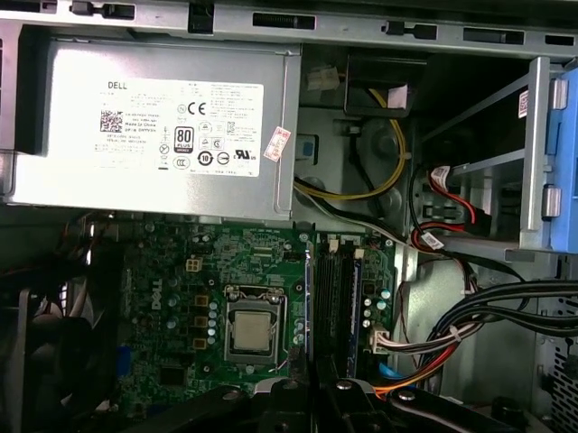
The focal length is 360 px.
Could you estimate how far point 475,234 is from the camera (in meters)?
0.229

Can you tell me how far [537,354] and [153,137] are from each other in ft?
1.211

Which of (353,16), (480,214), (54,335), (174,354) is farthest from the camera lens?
(174,354)

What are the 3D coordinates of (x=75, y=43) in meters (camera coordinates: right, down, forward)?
(-0.097, -0.081, 0.162)

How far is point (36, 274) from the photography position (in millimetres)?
187

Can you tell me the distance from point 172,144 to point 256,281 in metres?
0.168

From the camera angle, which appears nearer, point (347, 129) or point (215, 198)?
point (215, 198)

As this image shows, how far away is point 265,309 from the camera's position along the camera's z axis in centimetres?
30.0

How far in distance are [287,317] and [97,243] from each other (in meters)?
0.161

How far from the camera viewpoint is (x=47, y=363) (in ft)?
0.618

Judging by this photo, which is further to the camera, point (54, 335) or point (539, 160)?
point (54, 335)

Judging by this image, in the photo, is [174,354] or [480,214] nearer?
[480,214]

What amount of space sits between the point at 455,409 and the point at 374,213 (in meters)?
0.232

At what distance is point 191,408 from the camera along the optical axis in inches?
3.74

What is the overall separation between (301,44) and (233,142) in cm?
5.4

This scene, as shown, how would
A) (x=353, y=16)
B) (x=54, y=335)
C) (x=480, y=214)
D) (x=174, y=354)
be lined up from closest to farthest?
(x=353, y=16), (x=54, y=335), (x=480, y=214), (x=174, y=354)

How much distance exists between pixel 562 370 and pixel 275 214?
306mm

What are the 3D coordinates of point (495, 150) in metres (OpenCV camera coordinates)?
(0.116, -0.040, 0.199)

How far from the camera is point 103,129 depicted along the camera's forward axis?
16.3 centimetres

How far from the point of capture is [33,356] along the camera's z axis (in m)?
0.183

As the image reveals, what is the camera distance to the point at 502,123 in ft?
0.626

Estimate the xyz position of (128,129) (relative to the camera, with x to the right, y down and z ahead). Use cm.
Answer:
(-7.3, -4.2, 16.3)

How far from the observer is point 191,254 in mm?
305
